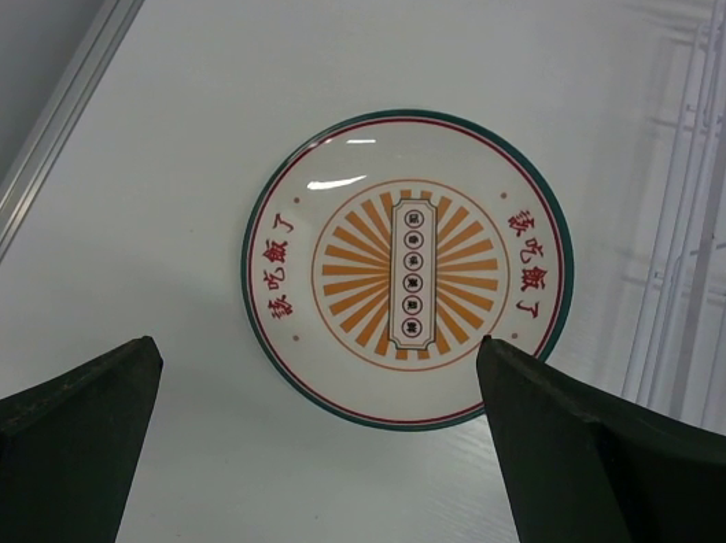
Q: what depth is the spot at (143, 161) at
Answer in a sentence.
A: It's about 37.8 cm away.
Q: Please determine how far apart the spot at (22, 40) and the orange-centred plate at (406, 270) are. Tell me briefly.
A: approx 37.0 cm
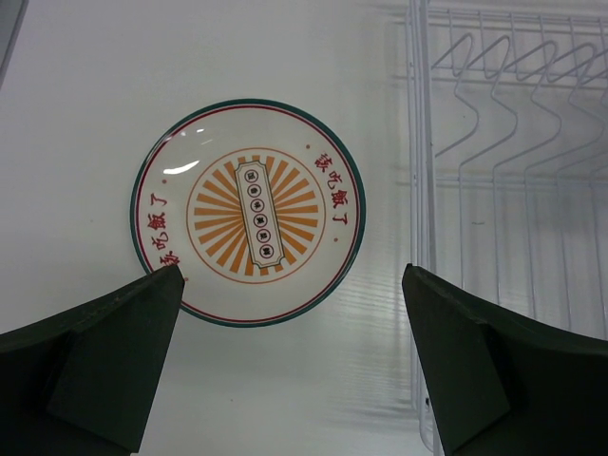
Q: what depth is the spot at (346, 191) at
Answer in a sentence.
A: It's about 33.1 cm away.
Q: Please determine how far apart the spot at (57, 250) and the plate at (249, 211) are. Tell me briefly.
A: approx 17.5 cm
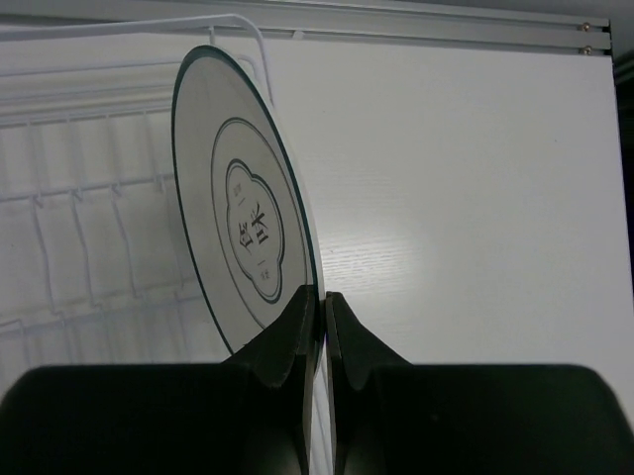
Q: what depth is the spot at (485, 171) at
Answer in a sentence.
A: It's about 43.0 cm away.
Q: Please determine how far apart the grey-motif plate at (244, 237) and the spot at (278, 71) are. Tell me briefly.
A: approx 23.8 cm
